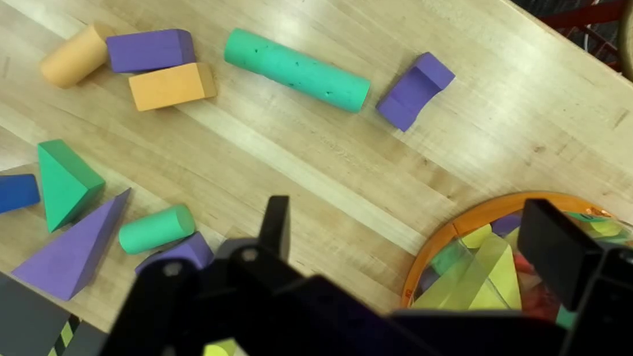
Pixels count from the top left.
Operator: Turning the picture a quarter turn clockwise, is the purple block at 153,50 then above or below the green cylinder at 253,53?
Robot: above
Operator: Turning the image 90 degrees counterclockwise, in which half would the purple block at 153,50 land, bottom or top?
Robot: bottom
